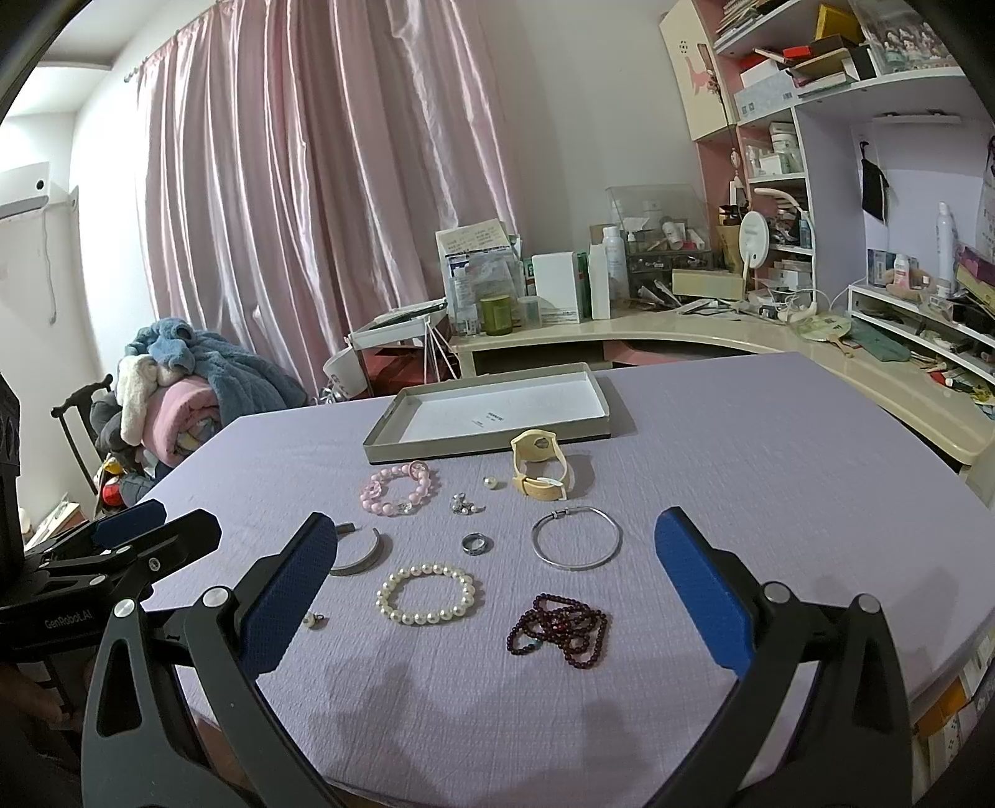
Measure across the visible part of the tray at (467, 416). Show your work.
Physical span: about 32.0 cm
Edge pixels: (372, 430), (604, 397)
Apparent span = sqrt((604 - 372)^2 + (430 - 397)^2) = 234 px
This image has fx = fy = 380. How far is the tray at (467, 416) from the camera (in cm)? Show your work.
Distance = focal length * physical span / apparent span = 380 * 32.0 / 234 = 52.0 cm
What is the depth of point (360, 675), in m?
0.197
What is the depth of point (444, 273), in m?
1.026
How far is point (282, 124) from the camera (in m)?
0.938
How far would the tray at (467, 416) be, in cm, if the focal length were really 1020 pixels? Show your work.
Distance = focal length * physical span / apparent span = 1020 * 32.0 / 234 = 139.5 cm
